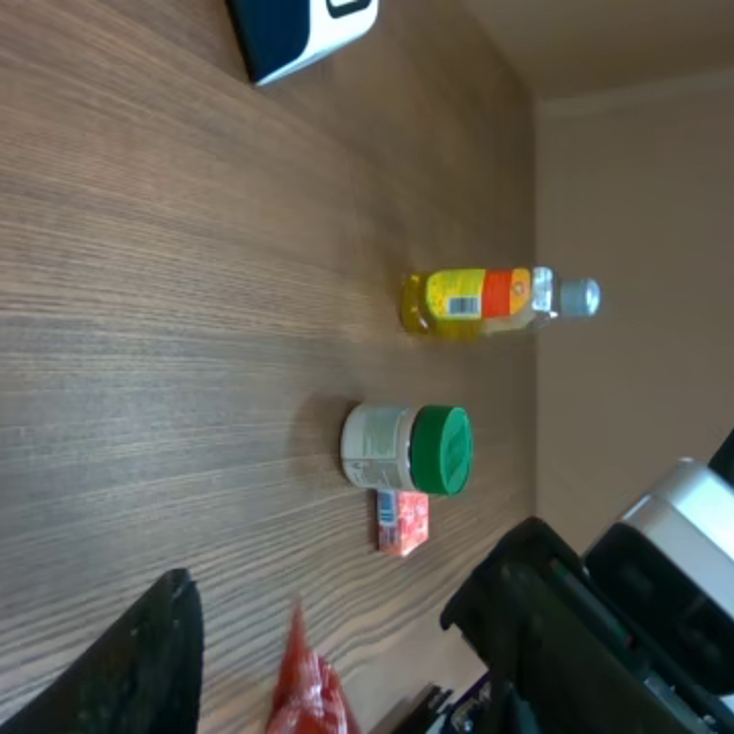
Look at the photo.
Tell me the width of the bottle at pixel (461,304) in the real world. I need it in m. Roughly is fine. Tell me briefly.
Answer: The real-world width of the bottle at pixel (461,304) is close to 0.05 m.
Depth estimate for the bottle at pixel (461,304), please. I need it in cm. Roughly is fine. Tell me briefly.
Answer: The bottle at pixel (461,304) sits 56 cm from the camera.
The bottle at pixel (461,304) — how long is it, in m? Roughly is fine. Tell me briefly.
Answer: At its longest, the bottle at pixel (461,304) measures roughly 0.16 m.
